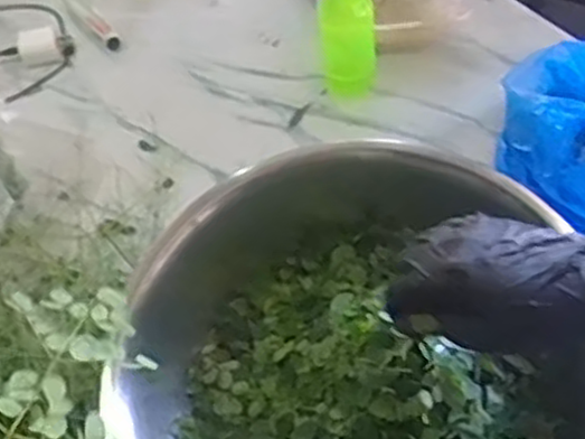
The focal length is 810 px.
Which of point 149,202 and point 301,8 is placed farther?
point 301,8

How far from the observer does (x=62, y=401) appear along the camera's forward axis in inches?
17.19

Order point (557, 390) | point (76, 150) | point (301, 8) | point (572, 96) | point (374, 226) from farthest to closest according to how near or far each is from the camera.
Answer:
point (301, 8) → point (76, 150) → point (572, 96) → point (374, 226) → point (557, 390)

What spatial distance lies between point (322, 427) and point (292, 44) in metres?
0.509

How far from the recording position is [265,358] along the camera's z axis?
63.5cm

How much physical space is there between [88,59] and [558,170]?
54.5 centimetres

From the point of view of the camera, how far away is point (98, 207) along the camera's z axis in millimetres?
825

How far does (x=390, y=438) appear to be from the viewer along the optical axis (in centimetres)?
54.6

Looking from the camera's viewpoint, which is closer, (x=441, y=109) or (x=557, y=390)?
(x=557, y=390)

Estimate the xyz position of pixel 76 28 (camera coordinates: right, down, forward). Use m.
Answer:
(-0.259, -0.230, 0.975)

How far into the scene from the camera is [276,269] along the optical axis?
0.689m

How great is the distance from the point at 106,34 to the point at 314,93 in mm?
267

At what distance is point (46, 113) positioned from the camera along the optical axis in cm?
90.7

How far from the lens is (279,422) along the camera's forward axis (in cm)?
59.8

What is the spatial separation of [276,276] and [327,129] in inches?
9.25

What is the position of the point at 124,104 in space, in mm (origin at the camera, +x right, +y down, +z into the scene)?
(-187, -128, 907)

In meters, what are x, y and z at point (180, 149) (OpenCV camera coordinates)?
(-0.119, -0.075, 0.865)

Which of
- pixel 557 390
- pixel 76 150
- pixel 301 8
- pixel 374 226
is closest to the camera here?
pixel 557 390

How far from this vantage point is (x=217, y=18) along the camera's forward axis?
3.161 feet

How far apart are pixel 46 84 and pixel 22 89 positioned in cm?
2.8

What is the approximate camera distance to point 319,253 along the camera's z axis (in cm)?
68.8

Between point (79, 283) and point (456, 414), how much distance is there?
0.385m

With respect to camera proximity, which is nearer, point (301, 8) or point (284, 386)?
point (284, 386)
